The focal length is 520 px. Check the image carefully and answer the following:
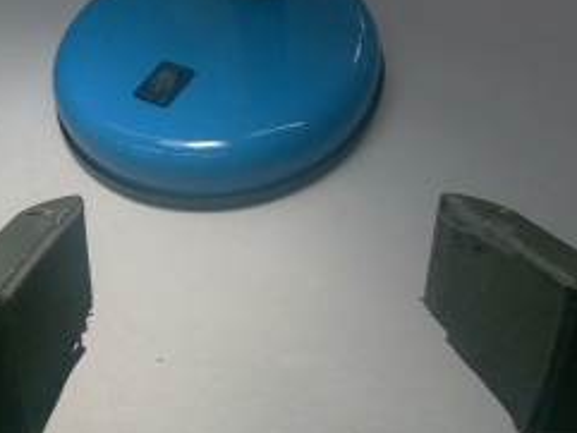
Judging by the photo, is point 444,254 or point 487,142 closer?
point 444,254

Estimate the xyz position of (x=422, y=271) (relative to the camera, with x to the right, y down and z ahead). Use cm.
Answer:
(4.5, 1.9, 18.4)

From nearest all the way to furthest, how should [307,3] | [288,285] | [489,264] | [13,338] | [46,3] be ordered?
[13,338] → [489,264] → [288,285] → [307,3] → [46,3]

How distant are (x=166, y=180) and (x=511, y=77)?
6.00 inches

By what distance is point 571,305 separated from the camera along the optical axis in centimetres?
7.4

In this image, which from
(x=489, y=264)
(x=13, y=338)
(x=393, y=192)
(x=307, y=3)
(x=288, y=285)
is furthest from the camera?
(x=307, y=3)

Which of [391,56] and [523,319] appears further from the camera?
[391,56]

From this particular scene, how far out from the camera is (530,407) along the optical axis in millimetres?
80

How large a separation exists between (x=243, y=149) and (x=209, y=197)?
0.023 m

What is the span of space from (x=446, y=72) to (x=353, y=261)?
4.08 inches

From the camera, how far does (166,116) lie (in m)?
0.191

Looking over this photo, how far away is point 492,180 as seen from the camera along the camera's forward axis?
20.5 cm

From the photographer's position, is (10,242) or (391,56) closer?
(10,242)

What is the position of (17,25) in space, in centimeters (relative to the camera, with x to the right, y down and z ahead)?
(-14.5, -10.3, 26.5)

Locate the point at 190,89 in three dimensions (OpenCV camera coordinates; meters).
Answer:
(-0.038, -0.049, 0.198)

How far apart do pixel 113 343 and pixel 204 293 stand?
3.5 centimetres

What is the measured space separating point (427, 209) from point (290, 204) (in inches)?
1.95

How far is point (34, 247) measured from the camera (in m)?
0.076

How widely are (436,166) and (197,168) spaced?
92 mm

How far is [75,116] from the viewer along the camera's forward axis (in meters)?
0.198

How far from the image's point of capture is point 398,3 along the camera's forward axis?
264mm

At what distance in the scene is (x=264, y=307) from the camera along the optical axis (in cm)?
17.6

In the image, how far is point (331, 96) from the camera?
19.8cm
